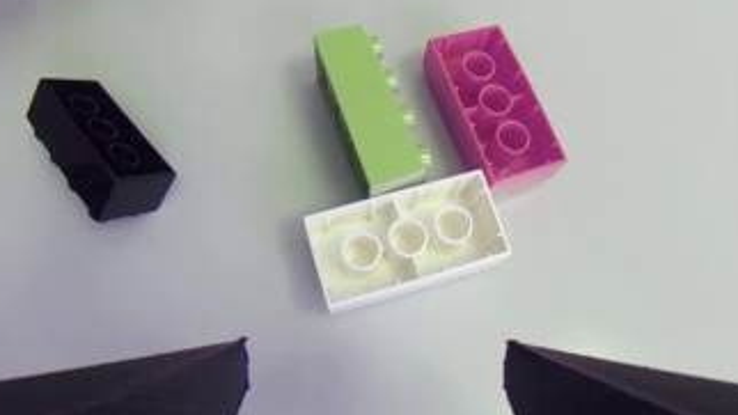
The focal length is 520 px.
Q: What's the depth of the lime brick at (367, 104) in this frame?
A: About 17 cm
Q: What's the depth of the white brick at (409, 244) in this frame?
A: About 17 cm
Q: What's the depth of the point at (438, 193) in this frame?
A: About 18 cm
